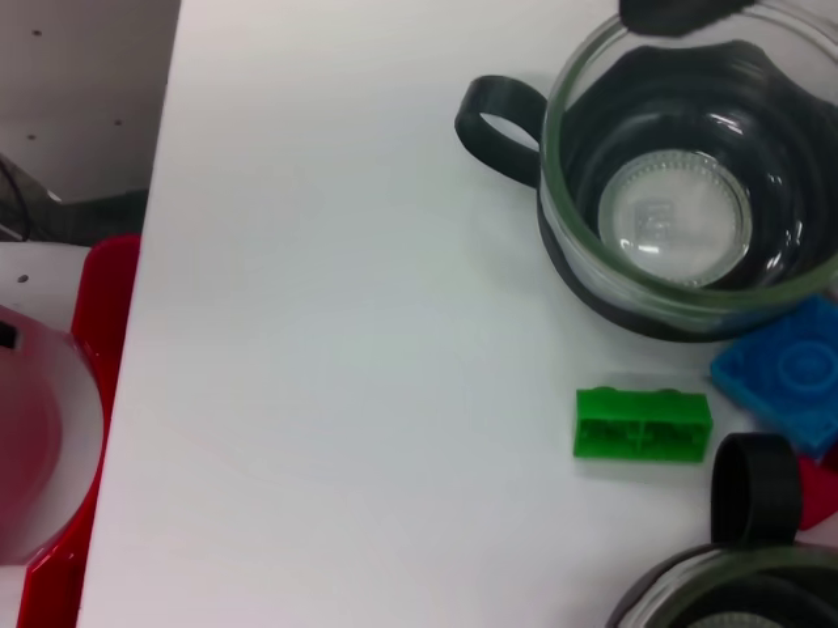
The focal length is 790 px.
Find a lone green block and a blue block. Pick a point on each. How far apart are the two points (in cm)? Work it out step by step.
Lone green block: at (642, 424), depth ~ 19.5 cm
Blue block: at (792, 380), depth ~ 19.6 cm
Offset across the image ~ 3.8 cm
Depth offset = 19.6 - 19.5 = 0.1 cm
Straight-line distance = sqrt(offset across the image**2 + depth offset**2) = sqrt(3.8**2 + 0.1**2) = 3.8 cm
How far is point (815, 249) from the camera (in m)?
0.19
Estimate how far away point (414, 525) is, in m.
0.21
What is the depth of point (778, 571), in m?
0.16
